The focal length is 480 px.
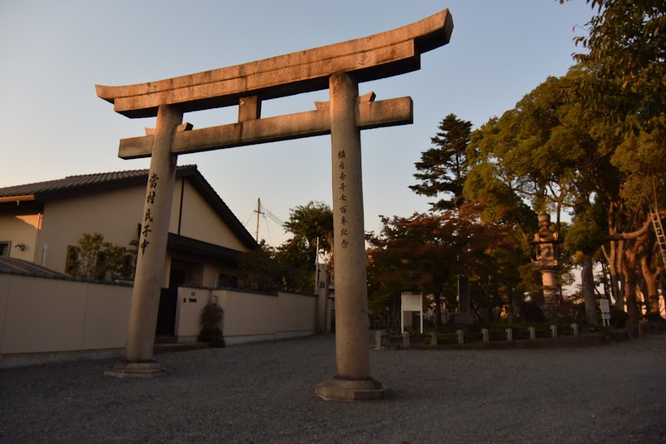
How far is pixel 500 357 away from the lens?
13.2 metres

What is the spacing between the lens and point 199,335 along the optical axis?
583 inches

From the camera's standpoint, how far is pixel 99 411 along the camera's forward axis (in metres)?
5.57

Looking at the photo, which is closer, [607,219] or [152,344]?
[152,344]

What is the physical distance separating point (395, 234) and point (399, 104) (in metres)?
10.5

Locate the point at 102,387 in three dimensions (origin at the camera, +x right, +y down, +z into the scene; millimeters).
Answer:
(-3472, 2505, 7234)

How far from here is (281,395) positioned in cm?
683

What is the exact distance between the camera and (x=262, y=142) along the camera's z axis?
8375 millimetres

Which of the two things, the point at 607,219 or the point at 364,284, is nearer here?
the point at 364,284

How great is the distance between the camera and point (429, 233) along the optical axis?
672 inches

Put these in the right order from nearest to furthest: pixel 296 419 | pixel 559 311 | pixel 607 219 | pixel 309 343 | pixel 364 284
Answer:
1. pixel 296 419
2. pixel 364 284
3. pixel 309 343
4. pixel 559 311
5. pixel 607 219

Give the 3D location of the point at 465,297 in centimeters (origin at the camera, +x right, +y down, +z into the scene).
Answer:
(555, 315, 2006)

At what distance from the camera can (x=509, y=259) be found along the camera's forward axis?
26031mm

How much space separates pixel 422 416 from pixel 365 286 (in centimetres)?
202

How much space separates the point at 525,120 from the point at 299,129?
55.5ft

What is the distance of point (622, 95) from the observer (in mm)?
5789

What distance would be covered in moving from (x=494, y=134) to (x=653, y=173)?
723 centimetres

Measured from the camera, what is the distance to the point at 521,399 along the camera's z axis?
678 cm

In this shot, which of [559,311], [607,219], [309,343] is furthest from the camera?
[607,219]

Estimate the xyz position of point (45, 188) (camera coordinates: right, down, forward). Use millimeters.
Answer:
(-8498, -996, 14172)

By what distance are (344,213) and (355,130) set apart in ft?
4.38

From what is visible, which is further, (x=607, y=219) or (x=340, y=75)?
(x=607, y=219)

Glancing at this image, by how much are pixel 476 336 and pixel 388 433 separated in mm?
12236
